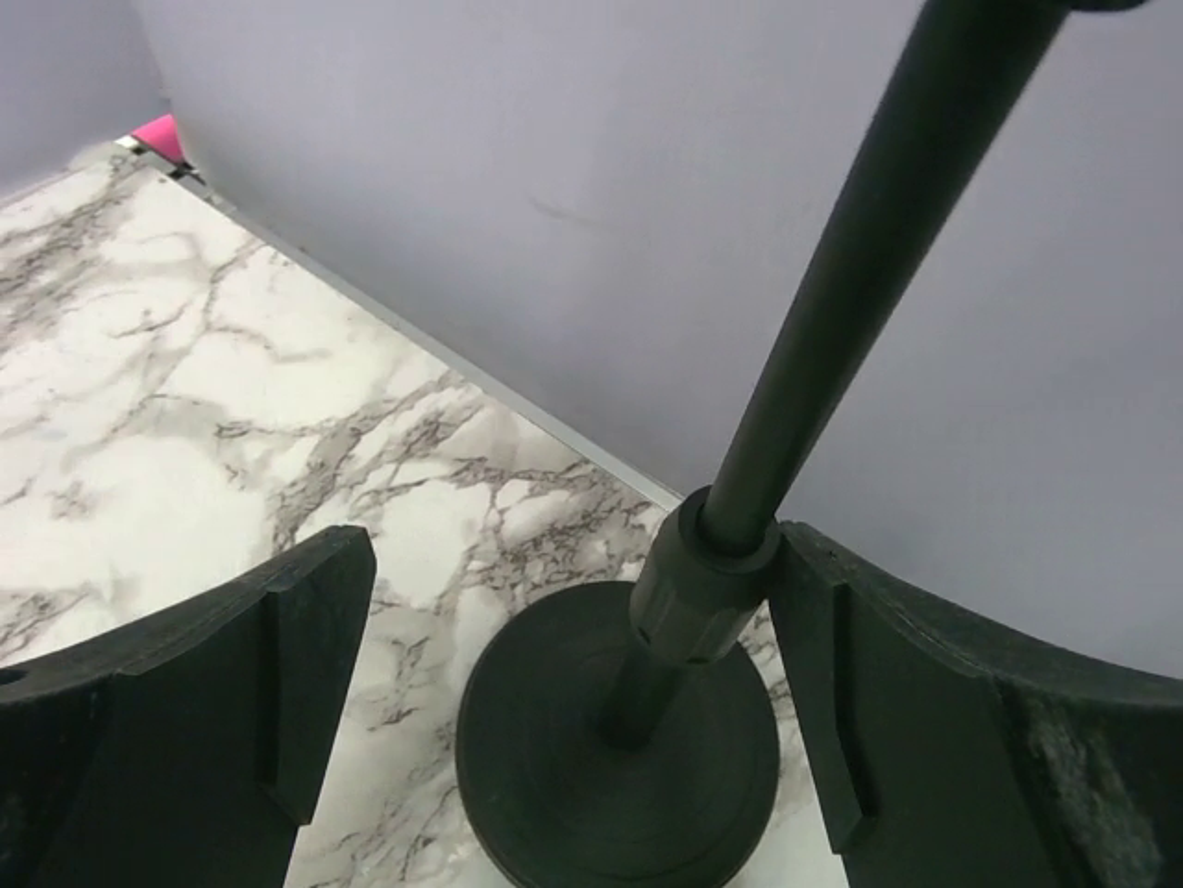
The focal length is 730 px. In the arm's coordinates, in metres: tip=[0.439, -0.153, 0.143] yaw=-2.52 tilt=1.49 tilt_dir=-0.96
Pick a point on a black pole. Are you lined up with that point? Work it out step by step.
Black pole: pixel (971, 56)
Going straight down, the gripper lands at: (536, 708)
Offset right in the picture ≈ 0.027 m
Offset up in the picture ≈ -0.006 m, ignoring height (the point only appears above the landing spot because of the viewpoint)
Picture right, in the arm's axes = (cos(yaw), sin(yaw)) = (cos(-2.52), sin(-2.52)) = (-0.813, -0.582)
Picture up, in the arm's axes = (-sin(yaw), cos(yaw)) = (0.582, -0.813)
Move = offset right · picture right + offset up · picture up = 0.027 · (-0.813, -0.582) + (-0.006) · (0.582, -0.813) = (-0.025, -0.011) m
Goal = tip + move = (0.439, -0.153) + (-0.025, -0.011) = (0.414, -0.164) m
Length of the move = √((-0.025)² + (-0.011)²) = 0.027 m
Lined up (within 0.02 m)? 0.027 ≥ 0.02, so no
